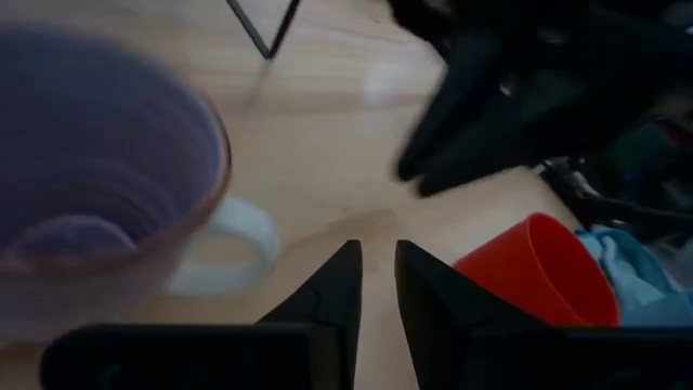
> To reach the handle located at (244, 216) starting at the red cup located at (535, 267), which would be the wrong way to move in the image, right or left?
Right
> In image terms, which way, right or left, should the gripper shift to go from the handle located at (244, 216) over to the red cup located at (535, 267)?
Right
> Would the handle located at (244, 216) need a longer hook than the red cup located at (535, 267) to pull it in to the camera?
No
